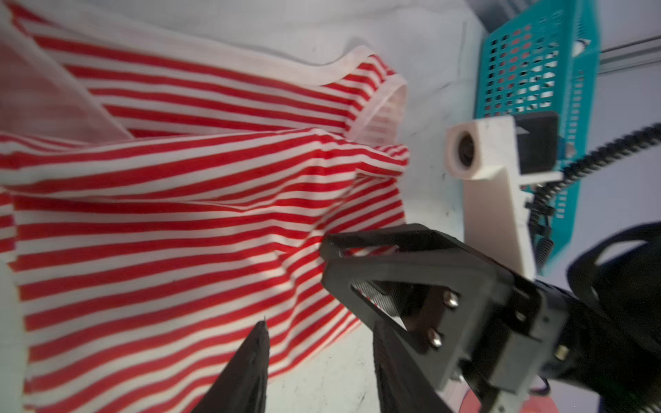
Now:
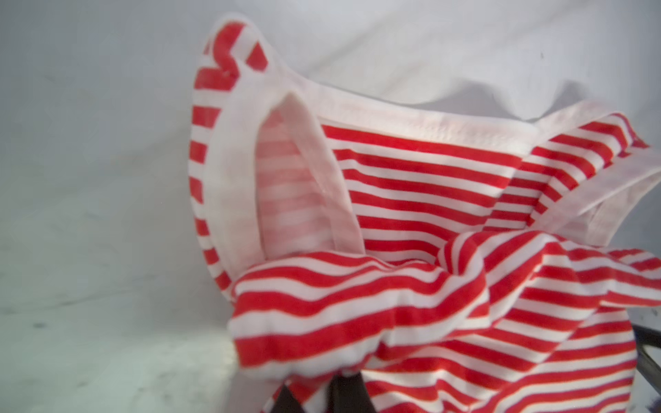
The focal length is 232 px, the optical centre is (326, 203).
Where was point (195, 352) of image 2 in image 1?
out of view
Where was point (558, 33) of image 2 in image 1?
[324, 42]
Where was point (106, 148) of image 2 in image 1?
out of view
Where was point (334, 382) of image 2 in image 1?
on the gripper
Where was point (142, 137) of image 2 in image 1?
out of view
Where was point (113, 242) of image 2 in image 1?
out of view
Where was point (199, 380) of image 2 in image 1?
out of view
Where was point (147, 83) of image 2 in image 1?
out of view
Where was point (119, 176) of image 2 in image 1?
out of view
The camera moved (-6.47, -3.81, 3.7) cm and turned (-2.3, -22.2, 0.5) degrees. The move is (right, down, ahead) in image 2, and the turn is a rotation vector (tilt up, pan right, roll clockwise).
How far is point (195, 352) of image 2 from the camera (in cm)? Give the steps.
Same point in image 1: out of view, so can't triangulate
Depth by eye ≈ 9.6 cm
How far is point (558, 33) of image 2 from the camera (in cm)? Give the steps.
Same point in image 1: (324, 42)
Lens distortion: small, but non-square pixels can throw off triangulation
Depth by eye ≈ 13.0 cm
